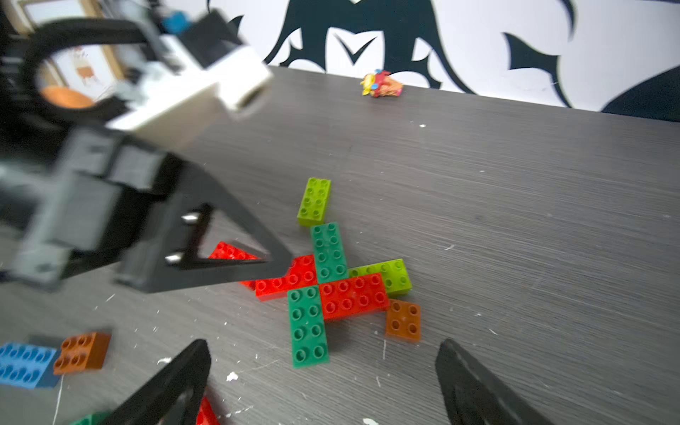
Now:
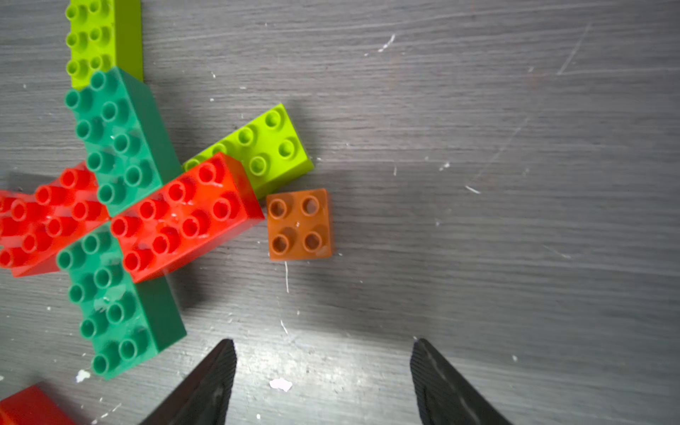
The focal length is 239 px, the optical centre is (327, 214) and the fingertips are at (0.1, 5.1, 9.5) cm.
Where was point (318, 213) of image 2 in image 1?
[417, 316]
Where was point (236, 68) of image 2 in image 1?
[372, 233]
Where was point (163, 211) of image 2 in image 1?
[349, 289]
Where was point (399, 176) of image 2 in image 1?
[453, 312]
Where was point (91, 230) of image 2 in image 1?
[307, 285]
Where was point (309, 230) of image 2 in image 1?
[411, 322]
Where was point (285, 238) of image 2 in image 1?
[399, 322]
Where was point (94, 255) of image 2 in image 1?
[310, 299]
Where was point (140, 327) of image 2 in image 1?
[323, 343]
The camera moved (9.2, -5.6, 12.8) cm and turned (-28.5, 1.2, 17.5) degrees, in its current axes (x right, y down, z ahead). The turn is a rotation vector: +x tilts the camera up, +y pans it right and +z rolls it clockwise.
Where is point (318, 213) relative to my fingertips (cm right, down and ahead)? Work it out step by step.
Match in image 1: (417, 316)
Lens distortion: small
With the camera's turn undone = (417, 316) rotated by (28.5, -1.2, -17.5) degrees = (414, 164)
Disparity in x = 414 - 318 = 96 px
Pixels from centre = 414 - 327 = 87 px
Depth = (focal length × move right - pixels from centre × move ahead) / disparity = (239 × 9.2 - 87 × 12.8) / 96 = (2198.8 - 1113.6) / 96 = 1085.2 / 96 = 11.3 cm
Right of the camera = (x - centre x) × depth / focal length = (318 - 327) × 11.3 / 239 = -0.4 cm
Down from the camera = (y - centre y) × depth / focal length = (213 - 214) × 11.3 / 239 = 0.0 cm
From the fingertips = (right, down, depth) - fingertips = (-0.4, 0.0, 11.3) - (0.1, 5.1, 9.5) = (-0.5, -5.1, 1.8) cm
Between the fingers? no
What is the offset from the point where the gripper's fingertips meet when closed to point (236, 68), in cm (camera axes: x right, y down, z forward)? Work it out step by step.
Match in image 1: (372, 233)
Lens distortion: small
With the camera's turn undone = (372, 233) rotated by (28.5, -1.2, -17.5) degrees = (356, 94)
Disparity in x = 356 - 236 = 120 px
Pixels from centre = 356 - 327 = 29 px
Depth = (focal length × move right - pixels from centre × move ahead) / disparity = (239 × 9.2 - 29 × 12.8) / 120 = (2198.8 - 371.2) / 120 = 1827.6 / 120 = 15.2 cm
Right of the camera ≈ -5.8 cm
Down from the camera ≈ -8.6 cm
From the fingertips = (right, down, depth) - fingertips = (-5.8, -8.6, 15.2) - (0.1, 5.1, 9.5) = (-5.9, -13.7, 5.7) cm
Between the fingers? no
